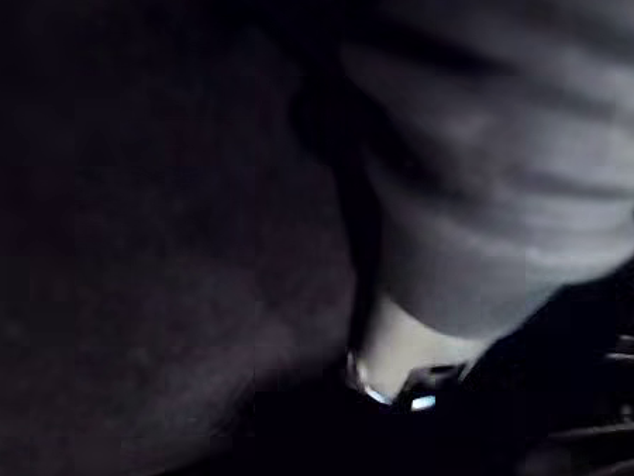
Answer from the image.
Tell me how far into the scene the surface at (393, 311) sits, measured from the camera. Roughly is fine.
Measured from the camera, the surface at (393, 311) is 90 millimetres away.
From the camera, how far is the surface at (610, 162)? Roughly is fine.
Looking through the camera, the surface at (610, 162) is about 90 millimetres away.
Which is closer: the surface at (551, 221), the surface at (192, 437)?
Comparing the surface at (551, 221) with the surface at (192, 437), the nearer to the camera is the surface at (551, 221).
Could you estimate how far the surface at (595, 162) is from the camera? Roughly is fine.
The depth of the surface at (595, 162) is 90 millimetres.
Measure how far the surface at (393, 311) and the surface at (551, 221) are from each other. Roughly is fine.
The segment joining the surface at (393, 311) and the surface at (551, 221) has a length of 38 millimetres.
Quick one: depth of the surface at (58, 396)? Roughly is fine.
The distance from the camera to the surface at (58, 396) is 102 millimetres.
